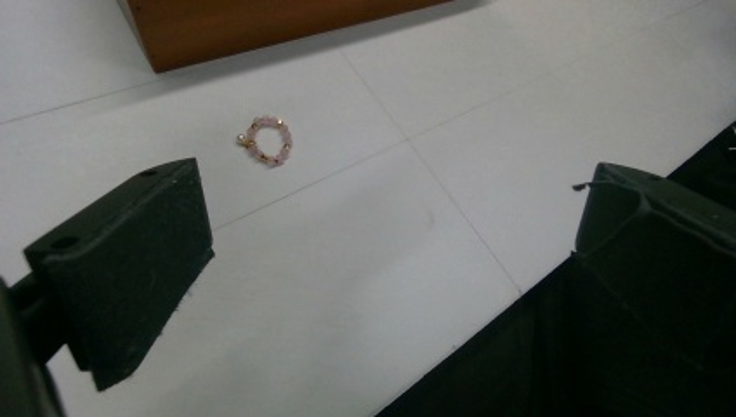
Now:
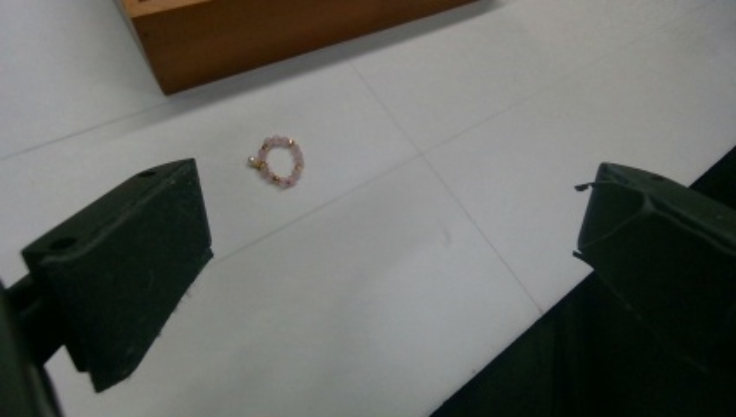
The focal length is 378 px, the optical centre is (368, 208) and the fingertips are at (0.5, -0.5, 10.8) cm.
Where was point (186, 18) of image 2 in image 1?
out of view
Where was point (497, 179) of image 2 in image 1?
[482, 167]
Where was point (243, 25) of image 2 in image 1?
[236, 5]
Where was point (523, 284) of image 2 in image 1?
[503, 265]
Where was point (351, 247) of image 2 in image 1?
[337, 225]
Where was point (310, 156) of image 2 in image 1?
[298, 137]
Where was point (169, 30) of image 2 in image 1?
[162, 5]
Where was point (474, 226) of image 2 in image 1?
[458, 210]
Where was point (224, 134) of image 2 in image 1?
[214, 113]
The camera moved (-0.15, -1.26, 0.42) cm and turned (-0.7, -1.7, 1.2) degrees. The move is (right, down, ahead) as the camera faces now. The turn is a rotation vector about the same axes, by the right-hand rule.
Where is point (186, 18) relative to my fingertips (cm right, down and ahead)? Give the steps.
In image 1: out of view, so can't triangulate
Depth ≈ 17.0 cm
Right of the camera ≈ -8.3 cm
Down from the camera ≈ -8.7 cm
From the fingertips = (right, down, depth) − fingertips = (-8.3, -8.7, 17.0) − (0.5, -0.5, 10.8) = (-8.8, -8.2, 6.2) cm
Between the fingers? no
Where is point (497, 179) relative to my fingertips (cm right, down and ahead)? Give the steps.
In image 1: (482, 167)
Lens distortion: small
Without the rotation = (482, 167) rotated by (0.7, 1.7, -1.2) degrees = (494, 159)
Shift in y = 159 − 179 = -20 px
Pixels from centre = 159 − 208 = -49 px
Depth = (focal length × move down − pixels from centre × move ahead) ÷ shift = (378 × (-1.26) − (-49) × 0.42) ÷ (-20) = (-476.28 − (-20.58)) ÷ (-20) = -455.7 ÷ (-20) = 22.8 cm
Right of the camera = (x − centre x) × depth ÷ focal length = (497 − 368) × 22.8 ÷ 378 = 7.8 cm
Down from the camera = (y − centre y) × depth ÷ focal length = (179 − 208) × 22.8 ÷ 378 = -1.7 cm
From the fingertips = (right, down, depth) − fingertips = (7.8, -1.7, 22.8) − (0.5, -0.5, 10.8) = (7.3, -1.2, 12.0) cm
Between the fingers? no
